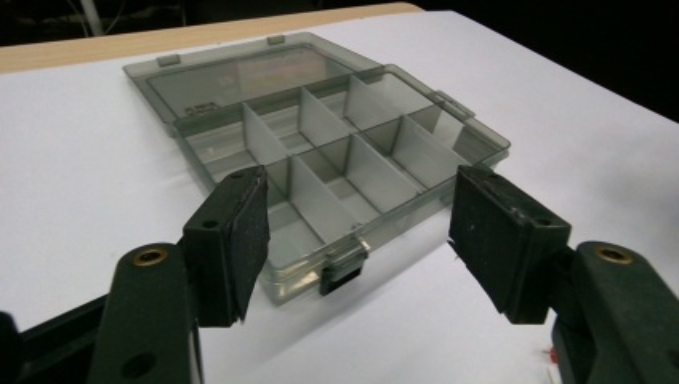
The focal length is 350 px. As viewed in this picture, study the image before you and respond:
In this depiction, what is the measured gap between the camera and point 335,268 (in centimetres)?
17.5

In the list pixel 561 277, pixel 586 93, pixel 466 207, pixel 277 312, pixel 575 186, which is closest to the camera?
pixel 561 277

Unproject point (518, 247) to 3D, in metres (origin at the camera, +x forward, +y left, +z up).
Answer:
(0.076, -0.039, -0.012)

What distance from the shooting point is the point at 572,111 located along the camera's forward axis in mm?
388

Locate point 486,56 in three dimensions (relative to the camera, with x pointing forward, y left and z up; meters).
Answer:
(0.456, -0.193, 0.179)

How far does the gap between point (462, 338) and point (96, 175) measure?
0.251 meters

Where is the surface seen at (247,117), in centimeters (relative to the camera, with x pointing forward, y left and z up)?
(24.1, 6.4, 5.2)

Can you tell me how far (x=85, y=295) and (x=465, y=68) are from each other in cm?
42.8

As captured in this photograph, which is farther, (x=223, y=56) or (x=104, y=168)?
(x=223, y=56)

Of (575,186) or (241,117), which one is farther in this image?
(575,186)

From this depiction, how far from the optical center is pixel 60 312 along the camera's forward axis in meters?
0.169

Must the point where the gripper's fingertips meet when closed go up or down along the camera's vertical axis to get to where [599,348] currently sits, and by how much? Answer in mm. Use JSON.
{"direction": "down", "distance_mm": 24}

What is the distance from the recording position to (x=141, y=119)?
0.909 feet

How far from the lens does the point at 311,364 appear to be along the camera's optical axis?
0.169 meters

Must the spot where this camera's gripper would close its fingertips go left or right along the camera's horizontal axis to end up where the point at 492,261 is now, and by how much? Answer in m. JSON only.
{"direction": "right", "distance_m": 0.028}

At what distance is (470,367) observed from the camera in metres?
0.178

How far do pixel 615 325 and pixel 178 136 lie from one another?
217 mm

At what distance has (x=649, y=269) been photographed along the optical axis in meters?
0.066

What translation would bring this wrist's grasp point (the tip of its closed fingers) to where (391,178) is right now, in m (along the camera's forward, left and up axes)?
(0.106, -0.023, 0.011)

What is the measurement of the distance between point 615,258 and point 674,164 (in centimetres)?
39.1

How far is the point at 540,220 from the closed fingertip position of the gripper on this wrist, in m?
0.050

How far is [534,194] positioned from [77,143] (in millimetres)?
350

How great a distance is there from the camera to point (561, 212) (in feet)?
0.885

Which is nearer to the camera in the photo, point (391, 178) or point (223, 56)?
point (391, 178)

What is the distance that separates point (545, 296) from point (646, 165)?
36.0 cm

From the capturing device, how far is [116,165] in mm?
240

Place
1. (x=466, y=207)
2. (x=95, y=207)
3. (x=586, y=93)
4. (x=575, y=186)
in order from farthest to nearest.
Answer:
(x=586, y=93) > (x=575, y=186) > (x=95, y=207) > (x=466, y=207)
